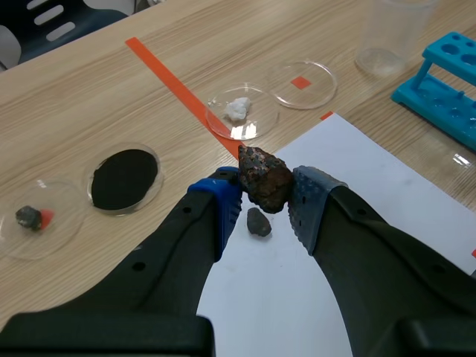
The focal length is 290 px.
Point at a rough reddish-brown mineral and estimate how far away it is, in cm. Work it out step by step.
Position in the image: (262, 178)
Opposite edges: (239, 166), (289, 194)
Size in the image = √((289 − 239)² + (194 − 166)²) = 57 px
Actual size ≈ 2.9 cm
Depth = focal length × actual size ÷ size in the image = 290 × 2.9 ÷ 57 = 14.8 cm
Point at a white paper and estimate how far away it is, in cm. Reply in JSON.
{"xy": [401, 199], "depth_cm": 29.4}
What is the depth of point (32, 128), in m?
0.38
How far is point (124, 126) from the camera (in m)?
0.37
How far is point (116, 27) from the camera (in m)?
0.49
